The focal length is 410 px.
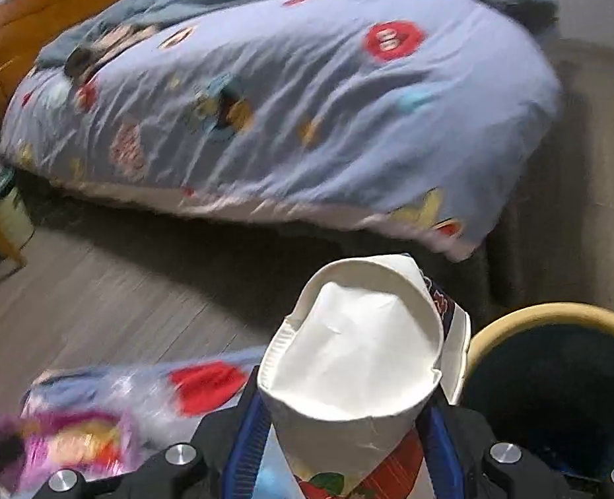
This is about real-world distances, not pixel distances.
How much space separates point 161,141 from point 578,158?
114.8cm

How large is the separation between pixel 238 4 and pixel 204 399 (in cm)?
84.0

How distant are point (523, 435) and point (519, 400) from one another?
7.4 cm

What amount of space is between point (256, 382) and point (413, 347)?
43 millimetres

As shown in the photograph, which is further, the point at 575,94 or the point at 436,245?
the point at 575,94

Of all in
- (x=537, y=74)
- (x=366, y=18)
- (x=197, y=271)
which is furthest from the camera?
(x=197, y=271)

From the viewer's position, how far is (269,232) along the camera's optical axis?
3.265 ft

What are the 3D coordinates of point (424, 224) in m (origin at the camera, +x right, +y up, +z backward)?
(0.112, 0.025, -0.378)

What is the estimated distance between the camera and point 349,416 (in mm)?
90

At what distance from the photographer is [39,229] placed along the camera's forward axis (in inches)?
56.21

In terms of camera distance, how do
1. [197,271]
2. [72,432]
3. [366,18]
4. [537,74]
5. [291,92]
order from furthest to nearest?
[197,271]
[291,92]
[366,18]
[537,74]
[72,432]

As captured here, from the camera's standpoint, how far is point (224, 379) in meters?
0.41

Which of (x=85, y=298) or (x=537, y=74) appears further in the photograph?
(x=85, y=298)

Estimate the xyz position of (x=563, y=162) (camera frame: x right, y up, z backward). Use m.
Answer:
(0.756, 0.278, -1.022)

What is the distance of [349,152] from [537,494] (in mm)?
456

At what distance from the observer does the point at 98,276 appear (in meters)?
1.04

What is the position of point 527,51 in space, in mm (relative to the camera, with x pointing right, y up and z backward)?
(254, 242, -391)

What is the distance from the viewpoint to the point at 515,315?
0.36 meters

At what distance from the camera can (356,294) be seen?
0.357ft

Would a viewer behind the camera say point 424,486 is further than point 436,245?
No

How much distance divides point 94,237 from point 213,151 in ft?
2.52

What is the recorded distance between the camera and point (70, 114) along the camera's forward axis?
3.336 feet

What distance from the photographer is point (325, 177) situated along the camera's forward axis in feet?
1.68
